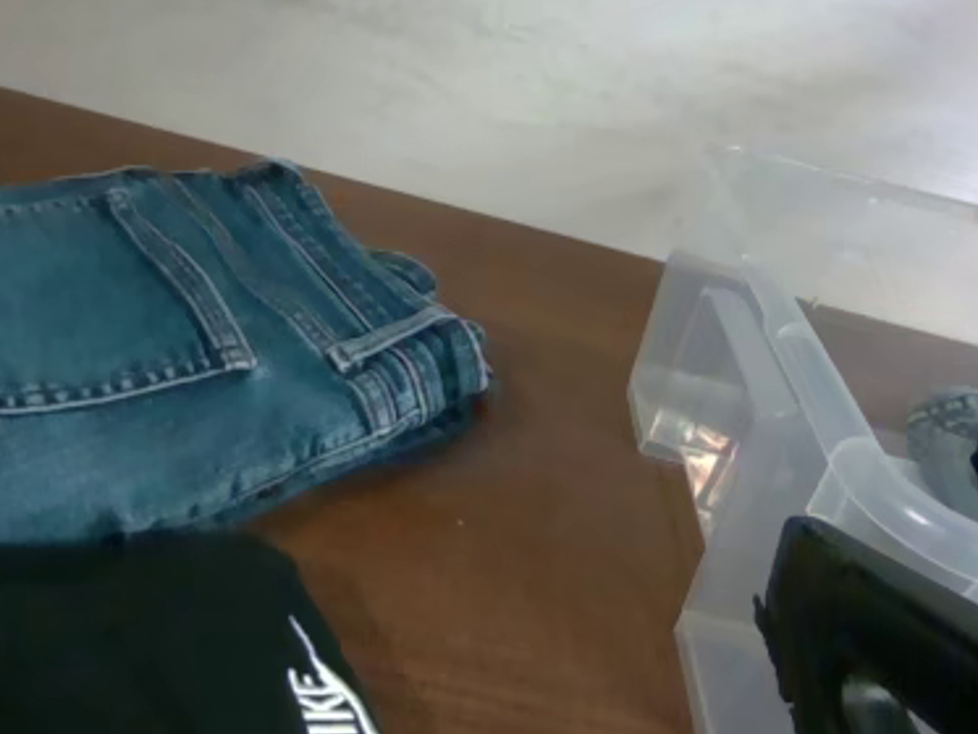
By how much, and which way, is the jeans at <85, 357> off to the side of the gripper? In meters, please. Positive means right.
-0.102
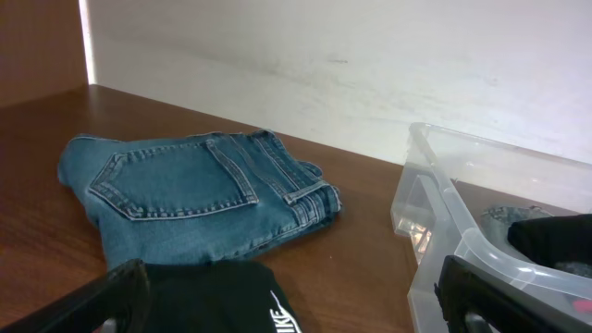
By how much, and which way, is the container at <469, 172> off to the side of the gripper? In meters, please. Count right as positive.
0.252
